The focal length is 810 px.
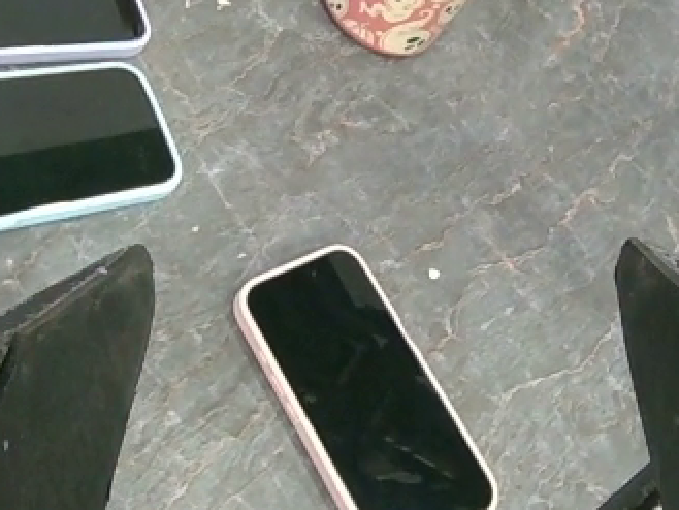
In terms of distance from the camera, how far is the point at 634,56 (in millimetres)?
654

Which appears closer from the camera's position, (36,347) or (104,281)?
(36,347)

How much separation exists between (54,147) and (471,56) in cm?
30.2

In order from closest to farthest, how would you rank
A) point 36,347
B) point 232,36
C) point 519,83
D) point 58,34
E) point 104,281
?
1. point 36,347
2. point 104,281
3. point 58,34
4. point 232,36
5. point 519,83

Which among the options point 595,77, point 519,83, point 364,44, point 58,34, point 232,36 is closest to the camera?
point 58,34

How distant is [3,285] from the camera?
0.35 meters

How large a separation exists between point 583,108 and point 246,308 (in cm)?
33.2

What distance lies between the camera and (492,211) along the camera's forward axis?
49.8 cm

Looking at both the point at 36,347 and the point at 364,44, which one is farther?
the point at 364,44

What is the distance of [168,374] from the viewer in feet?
1.20

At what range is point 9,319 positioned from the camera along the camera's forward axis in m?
0.11

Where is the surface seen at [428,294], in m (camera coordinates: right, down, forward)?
(0.049, 0.021, 0.449)

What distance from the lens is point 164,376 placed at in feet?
1.20

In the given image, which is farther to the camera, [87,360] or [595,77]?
[595,77]

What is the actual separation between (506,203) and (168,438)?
25.8 cm

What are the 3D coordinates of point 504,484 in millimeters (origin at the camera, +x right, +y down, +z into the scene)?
(84, 115, 418)

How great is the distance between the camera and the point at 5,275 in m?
0.35

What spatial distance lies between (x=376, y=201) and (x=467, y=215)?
62 mm

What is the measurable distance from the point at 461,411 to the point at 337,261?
0.10 metres

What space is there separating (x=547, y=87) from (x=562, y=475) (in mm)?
282

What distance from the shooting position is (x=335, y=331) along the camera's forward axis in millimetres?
399

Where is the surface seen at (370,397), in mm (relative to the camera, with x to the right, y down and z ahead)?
(15, 66, 392)

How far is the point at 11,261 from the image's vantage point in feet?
1.18
